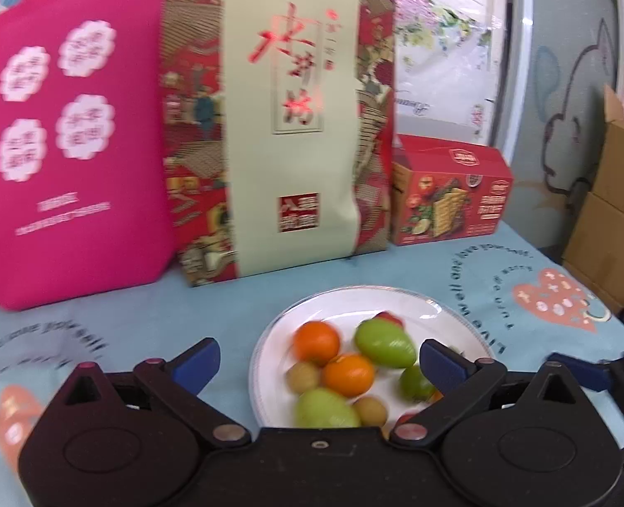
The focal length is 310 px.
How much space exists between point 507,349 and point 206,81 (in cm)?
38.8

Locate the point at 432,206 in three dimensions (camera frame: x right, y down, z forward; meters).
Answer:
(0.165, -0.065, 0.397)

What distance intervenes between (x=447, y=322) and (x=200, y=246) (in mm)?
259

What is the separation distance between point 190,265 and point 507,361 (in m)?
0.35

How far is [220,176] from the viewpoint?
0.890 feet

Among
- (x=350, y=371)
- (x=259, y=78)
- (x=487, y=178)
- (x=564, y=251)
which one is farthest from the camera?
(x=564, y=251)

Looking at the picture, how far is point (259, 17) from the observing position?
8.10 inches

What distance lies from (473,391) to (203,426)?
0.230ft

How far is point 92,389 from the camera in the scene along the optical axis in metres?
0.07

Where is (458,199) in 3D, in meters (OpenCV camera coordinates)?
(0.211, -0.080, 0.407)

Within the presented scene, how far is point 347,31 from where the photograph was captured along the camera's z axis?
9.78 inches

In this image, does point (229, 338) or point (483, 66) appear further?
point (483, 66)

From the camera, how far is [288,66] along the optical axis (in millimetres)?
237

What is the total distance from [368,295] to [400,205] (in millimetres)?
150

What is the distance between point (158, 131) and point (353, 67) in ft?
0.68

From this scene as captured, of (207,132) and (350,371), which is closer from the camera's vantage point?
(350,371)

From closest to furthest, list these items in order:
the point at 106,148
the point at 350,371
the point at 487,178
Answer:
the point at 350,371 < the point at 106,148 < the point at 487,178

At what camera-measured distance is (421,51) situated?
1.415 ft

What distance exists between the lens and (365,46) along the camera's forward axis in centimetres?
27.0

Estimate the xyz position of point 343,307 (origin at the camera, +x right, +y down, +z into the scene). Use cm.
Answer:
(3.1, 5.2, 29.5)

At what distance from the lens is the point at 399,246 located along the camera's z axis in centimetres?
41.5

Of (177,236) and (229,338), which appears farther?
(177,236)

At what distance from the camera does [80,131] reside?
0.780 ft
